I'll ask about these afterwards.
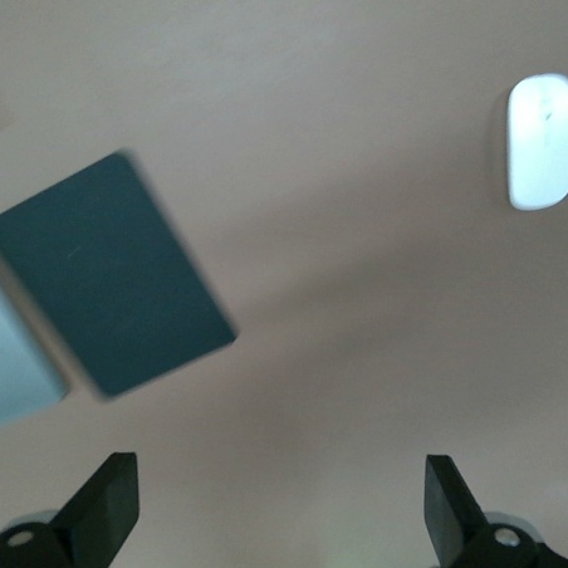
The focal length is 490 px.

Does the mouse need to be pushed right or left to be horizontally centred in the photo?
left

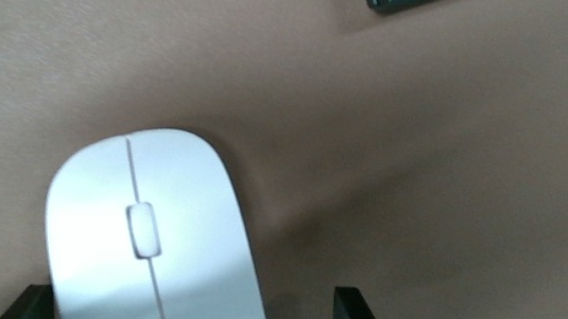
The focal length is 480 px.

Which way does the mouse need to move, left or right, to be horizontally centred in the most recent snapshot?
right

